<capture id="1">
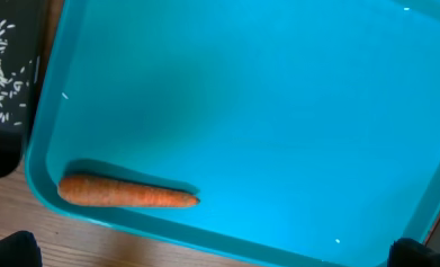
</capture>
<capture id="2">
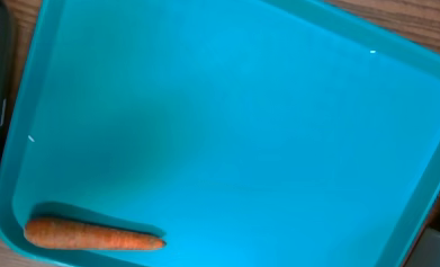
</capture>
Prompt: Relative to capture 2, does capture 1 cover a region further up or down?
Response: down

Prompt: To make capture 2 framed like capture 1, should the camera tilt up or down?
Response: down

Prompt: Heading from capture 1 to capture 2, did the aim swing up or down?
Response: up

